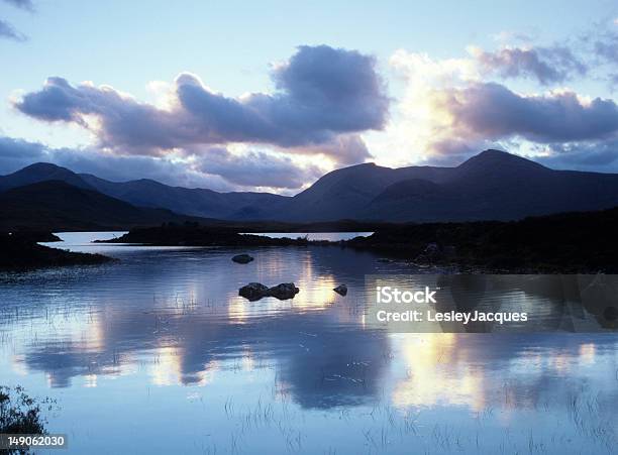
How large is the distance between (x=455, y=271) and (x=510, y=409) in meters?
43.6

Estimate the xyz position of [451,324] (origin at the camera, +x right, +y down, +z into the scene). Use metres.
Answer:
(7.63, 5.18, 31.22)

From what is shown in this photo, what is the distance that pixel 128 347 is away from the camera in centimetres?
2588

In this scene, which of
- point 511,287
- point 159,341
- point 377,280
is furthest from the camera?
point 377,280

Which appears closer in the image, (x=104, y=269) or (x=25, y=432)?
(x=25, y=432)

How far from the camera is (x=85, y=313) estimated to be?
36.0 metres

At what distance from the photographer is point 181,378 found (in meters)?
20.6

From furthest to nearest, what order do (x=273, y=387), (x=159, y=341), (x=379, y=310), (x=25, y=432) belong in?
(x=379, y=310)
(x=159, y=341)
(x=273, y=387)
(x=25, y=432)

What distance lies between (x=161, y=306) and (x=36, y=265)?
4177 centimetres

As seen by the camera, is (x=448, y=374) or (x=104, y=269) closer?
(x=448, y=374)

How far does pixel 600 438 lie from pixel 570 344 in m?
11.2

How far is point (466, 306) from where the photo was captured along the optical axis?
3666cm

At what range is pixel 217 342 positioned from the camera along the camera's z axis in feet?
88.2

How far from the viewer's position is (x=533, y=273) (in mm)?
53844

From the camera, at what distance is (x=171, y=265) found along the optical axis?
3002 inches

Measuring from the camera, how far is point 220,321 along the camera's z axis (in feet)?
109

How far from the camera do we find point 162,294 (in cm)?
4600

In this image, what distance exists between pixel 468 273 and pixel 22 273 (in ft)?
154

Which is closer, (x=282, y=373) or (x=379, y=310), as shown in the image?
(x=282, y=373)

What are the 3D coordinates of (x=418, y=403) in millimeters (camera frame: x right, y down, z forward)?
(3328, 5337, 17750)

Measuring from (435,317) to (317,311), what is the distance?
746 cm

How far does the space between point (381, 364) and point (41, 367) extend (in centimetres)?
1293

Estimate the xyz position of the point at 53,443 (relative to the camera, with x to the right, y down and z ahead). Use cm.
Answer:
(-641, 541, 1462)
